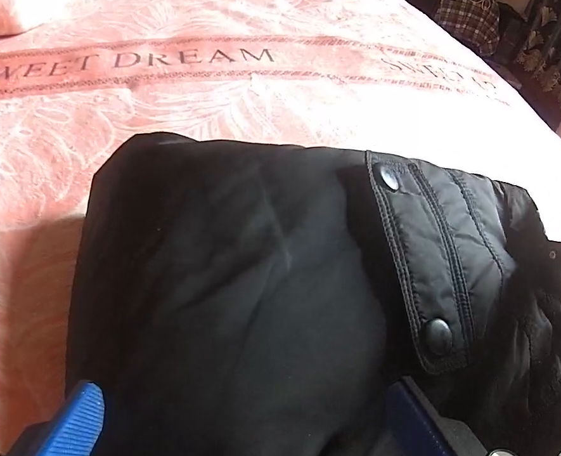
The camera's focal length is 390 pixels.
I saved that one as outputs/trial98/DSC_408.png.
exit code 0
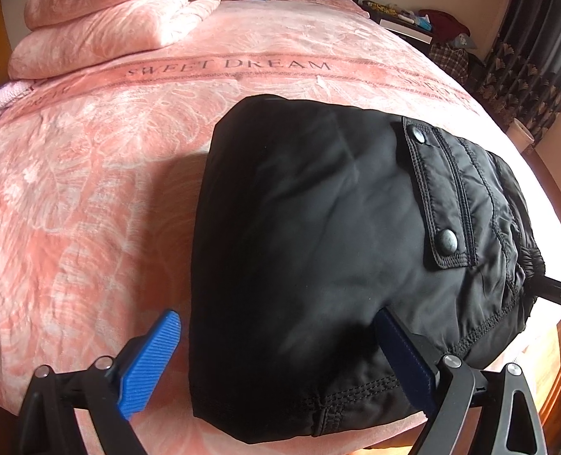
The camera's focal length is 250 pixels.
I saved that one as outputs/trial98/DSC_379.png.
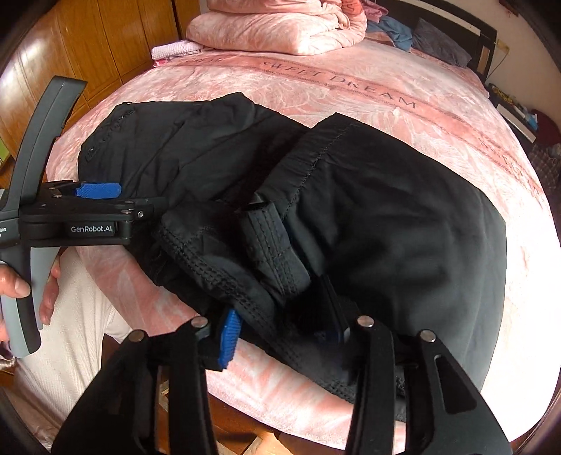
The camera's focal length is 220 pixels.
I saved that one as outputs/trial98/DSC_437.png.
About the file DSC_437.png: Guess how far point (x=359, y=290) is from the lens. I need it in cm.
11.3
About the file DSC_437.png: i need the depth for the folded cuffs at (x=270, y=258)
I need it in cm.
11.1
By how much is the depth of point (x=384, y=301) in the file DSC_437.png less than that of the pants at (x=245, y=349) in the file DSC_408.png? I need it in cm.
4.1
